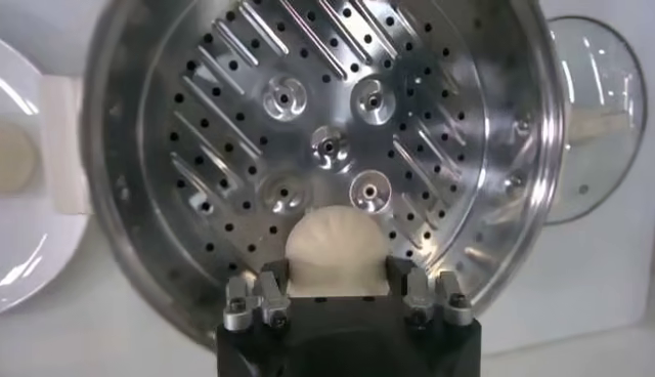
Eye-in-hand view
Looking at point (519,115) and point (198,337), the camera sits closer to point (198,337).
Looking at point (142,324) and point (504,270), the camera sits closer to point (504,270).
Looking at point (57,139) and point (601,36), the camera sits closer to point (57,139).
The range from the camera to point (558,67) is 217 millimeters.
